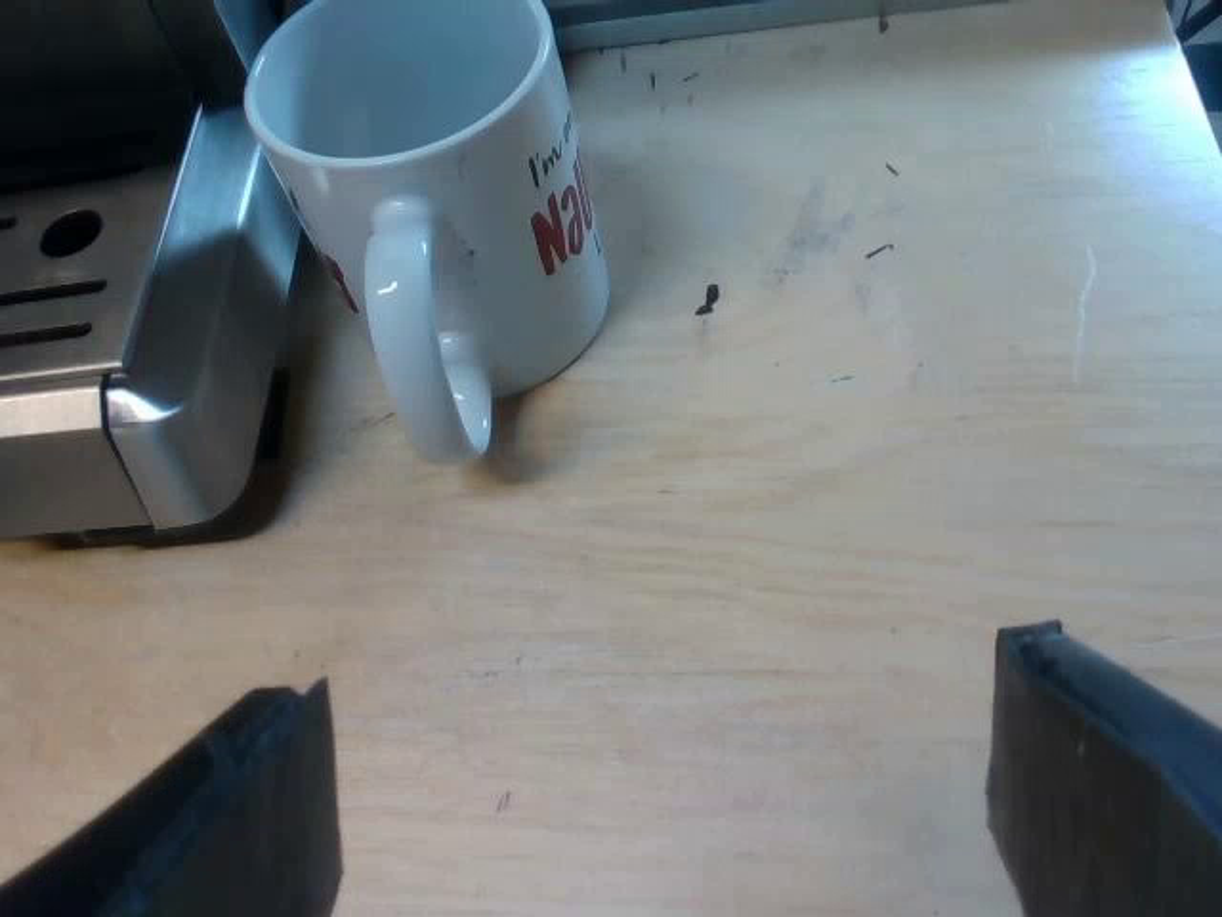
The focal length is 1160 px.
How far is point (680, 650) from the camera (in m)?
0.300
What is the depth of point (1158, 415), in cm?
31.9
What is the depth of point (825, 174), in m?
0.389
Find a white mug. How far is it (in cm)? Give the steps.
Pixel: (432, 201)
Endpoints: (316, 247), (583, 182)
Span in the image = √((583 - 316)² + (247 - 182)²) = 275 px
Physical span ≈ 7.5 cm
Depth = focal length × physical span / span in the image = 1160 × 7.5 / 275 = 31.6 cm
